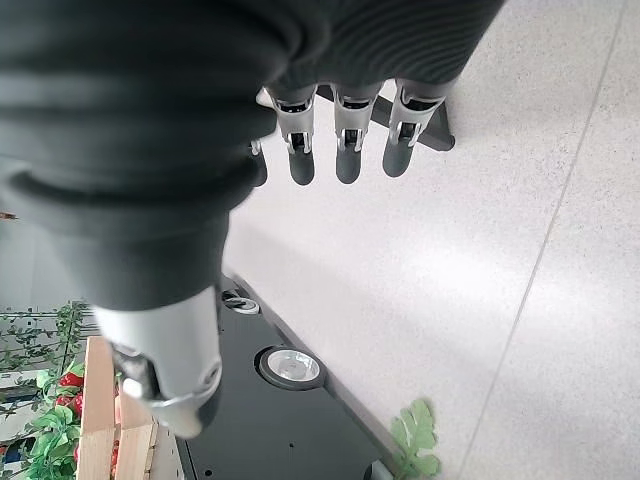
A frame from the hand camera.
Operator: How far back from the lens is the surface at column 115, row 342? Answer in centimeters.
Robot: 6.2 centimetres
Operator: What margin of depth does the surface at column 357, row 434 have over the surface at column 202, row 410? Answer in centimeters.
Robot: 57.8 centimetres
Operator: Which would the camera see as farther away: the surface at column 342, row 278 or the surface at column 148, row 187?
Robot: The surface at column 342, row 278
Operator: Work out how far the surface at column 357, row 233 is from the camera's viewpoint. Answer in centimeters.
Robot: 82.0 centimetres
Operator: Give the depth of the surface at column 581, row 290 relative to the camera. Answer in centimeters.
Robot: 41.4 centimetres
